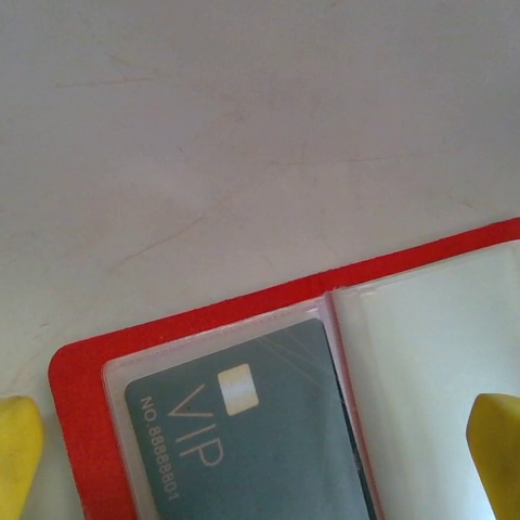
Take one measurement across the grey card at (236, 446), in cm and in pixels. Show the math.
Actual size ≈ 5.5 cm
Edge pixels: (146, 471), (345, 417)
Apparent size = sqrt((345 - 146)^2 + (471 - 417)^2) = 206 px
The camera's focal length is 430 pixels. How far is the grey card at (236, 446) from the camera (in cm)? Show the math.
Depth = focal length * actual size / apparent size = 430 * 5.5 / 206 = 11.5 cm
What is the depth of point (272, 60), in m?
0.129
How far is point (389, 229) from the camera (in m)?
0.135
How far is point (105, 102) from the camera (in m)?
0.113
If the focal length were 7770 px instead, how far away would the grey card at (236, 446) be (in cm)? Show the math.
Depth = focal length * actual size / apparent size = 7770 * 5.5 / 206 = 207.5 cm
